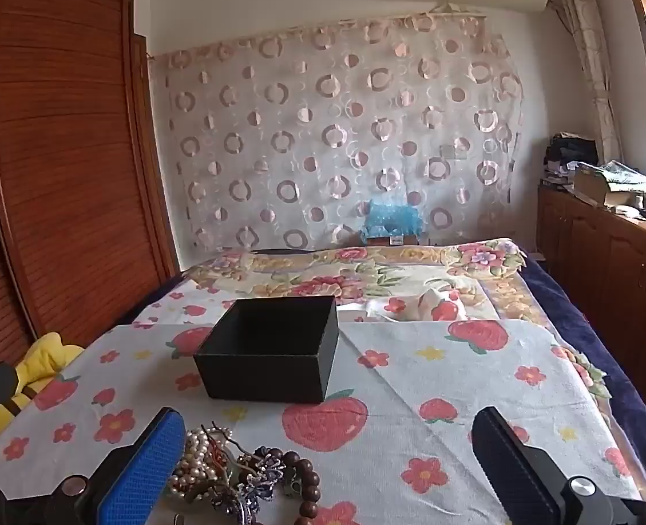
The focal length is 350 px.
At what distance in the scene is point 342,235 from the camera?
227.8 centimetres

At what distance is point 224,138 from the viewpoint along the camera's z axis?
2.155 meters

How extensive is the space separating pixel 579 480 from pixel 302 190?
7.301 ft

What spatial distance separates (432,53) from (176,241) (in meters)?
2.136

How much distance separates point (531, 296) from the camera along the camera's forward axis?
3.376 feet

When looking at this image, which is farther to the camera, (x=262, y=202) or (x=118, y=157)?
(x=262, y=202)

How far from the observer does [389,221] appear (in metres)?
2.149

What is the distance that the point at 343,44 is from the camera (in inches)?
73.93

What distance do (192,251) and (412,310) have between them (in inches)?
74.26

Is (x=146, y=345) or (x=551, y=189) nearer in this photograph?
(x=146, y=345)

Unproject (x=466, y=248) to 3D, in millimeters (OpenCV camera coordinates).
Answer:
(615, -75, 1434)

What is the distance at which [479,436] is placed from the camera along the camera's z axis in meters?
0.090

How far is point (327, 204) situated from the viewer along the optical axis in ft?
7.298

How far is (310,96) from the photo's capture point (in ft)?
6.600

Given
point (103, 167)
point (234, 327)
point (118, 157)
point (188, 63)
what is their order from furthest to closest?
1. point (188, 63)
2. point (118, 157)
3. point (103, 167)
4. point (234, 327)

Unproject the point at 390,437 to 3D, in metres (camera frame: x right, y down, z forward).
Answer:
(0.057, 0.146, 0.268)

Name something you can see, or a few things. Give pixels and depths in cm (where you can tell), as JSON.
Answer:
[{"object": "pearl necklace", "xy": [194, 463]}, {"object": "brown bead bracelet", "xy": [300, 506]}, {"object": "blue ornament", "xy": [262, 472], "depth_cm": 22.2}]

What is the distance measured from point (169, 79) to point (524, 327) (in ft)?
8.281
